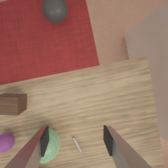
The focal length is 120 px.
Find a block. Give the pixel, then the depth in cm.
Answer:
[8,104], 22.5 cm

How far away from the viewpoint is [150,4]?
2.970ft

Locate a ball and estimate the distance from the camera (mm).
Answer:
[4, 142], 239 mm

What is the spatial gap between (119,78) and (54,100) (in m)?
0.157

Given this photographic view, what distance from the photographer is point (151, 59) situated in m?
0.669

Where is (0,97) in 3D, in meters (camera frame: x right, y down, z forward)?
(-0.166, 0.026, 0.224)

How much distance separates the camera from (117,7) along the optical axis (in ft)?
2.924

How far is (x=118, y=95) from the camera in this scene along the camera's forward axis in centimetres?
28.3

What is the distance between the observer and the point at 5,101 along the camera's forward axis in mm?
224

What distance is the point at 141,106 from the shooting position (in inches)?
11.36

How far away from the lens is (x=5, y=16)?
0.830 feet

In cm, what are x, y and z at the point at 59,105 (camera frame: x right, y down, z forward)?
(-5.7, 5.2, 27.6)

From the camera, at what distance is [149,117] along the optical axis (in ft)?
0.958

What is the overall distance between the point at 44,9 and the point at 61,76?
136mm

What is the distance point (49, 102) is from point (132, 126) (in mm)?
204
